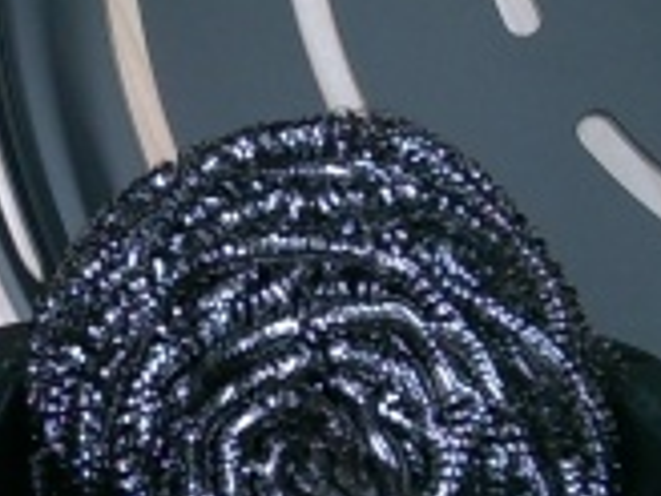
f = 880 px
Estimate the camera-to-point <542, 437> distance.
Its depth is about 0.065 m.
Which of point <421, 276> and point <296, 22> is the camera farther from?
Point <296, 22> is the more distant one.
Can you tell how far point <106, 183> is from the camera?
That's 0.184 m.
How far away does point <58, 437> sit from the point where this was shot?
Around 0.067 m.
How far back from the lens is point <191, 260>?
0.067 m.
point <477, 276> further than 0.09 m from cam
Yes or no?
no
